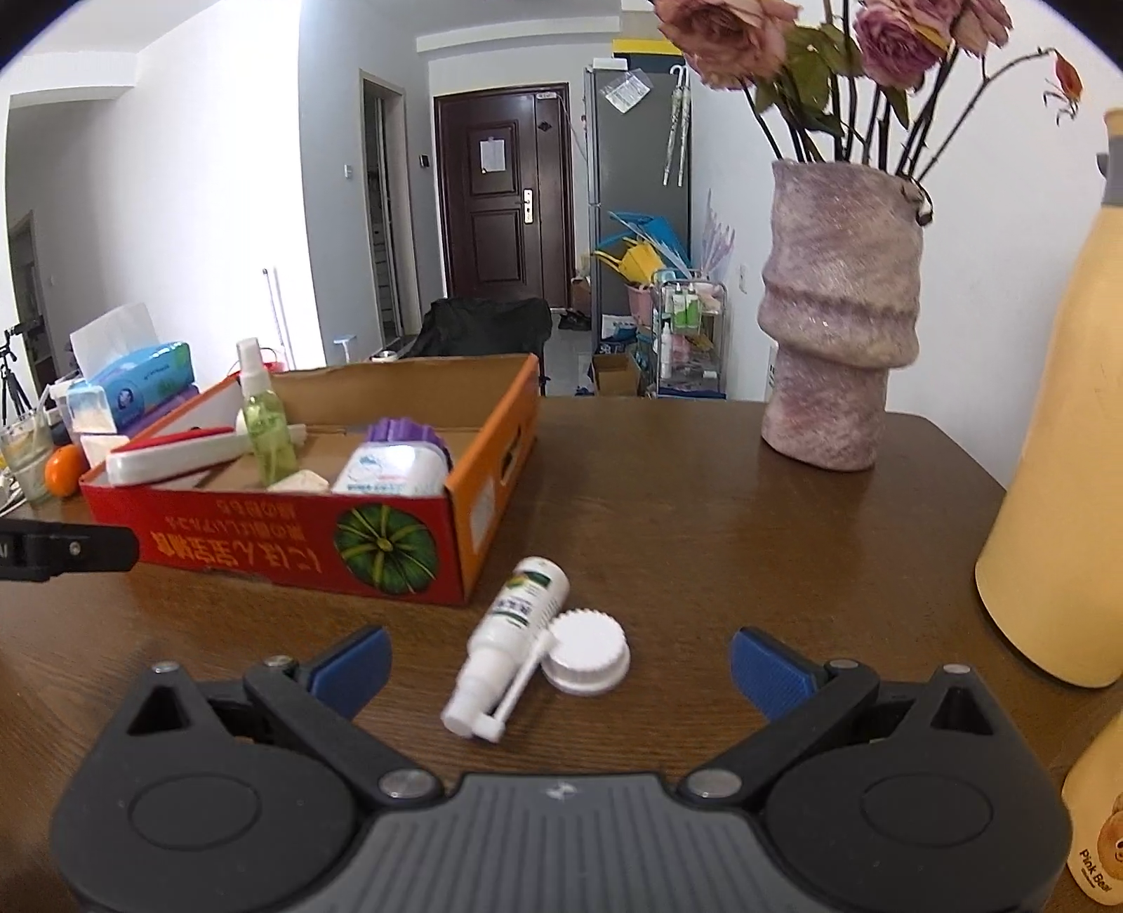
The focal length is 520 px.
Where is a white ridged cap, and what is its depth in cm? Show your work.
Pixel: (587, 649)
Edge pixels: (548, 643), (629, 664)
Span in the image = √((629 − 548)² + (664 − 643)²) = 84 px
True span ≈ 3.8 cm
Distance = focal length × true span / span in the image = 520 × 3.8 / 84 = 23.5 cm
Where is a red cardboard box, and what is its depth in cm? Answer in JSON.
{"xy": [281, 544], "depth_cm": 26.1}
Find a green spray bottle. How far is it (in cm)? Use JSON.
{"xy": [262, 418], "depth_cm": 33.2}
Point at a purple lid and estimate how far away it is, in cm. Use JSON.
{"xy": [408, 432], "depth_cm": 31.9}
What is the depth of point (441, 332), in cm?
168.1
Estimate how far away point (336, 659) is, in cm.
9.8
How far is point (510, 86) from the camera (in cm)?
335.7
